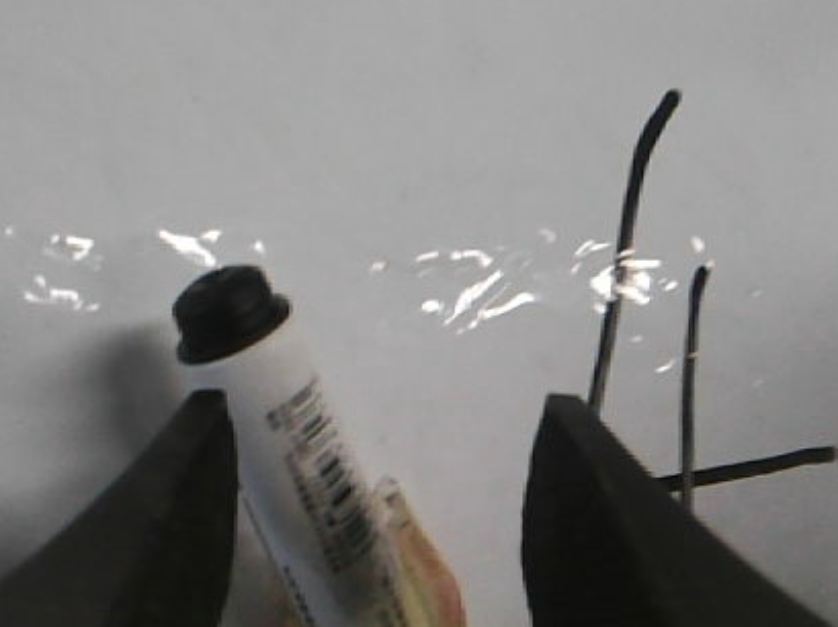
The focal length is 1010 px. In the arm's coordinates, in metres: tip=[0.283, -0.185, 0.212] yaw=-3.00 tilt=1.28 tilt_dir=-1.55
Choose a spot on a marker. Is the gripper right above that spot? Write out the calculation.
Marker: pixel (277, 406)
Spot straight below the gripper: (313, 567)
Gap right in the picture ≈ -0.011 m
Gap up in the picture ≈ 0.012 m
Picture right, in the arm's axes = (cos(yaw), sin(yaw)) = (cos(-3.00), sin(-3.00)) = (-0.990, -0.141)
Picture up, in the arm's axes = (-sin(yaw), cos(yaw)) = (0.141, -0.990)
Move = gap right * picture right + gap up * picture up = -0.011 * (-0.990, -0.141) + 0.012 * (0.141, -0.990) = (0.013, -0.010) m
New position = tip + move = (0.283, -0.185) + (0.013, -0.010) = (0.296, -0.195) m
Distance to move = sqrt(0.013^2 + (-0.010)^2) = 0.016 m
Lined up (within 0.02 m)? 0.016 < 0.02, so yes
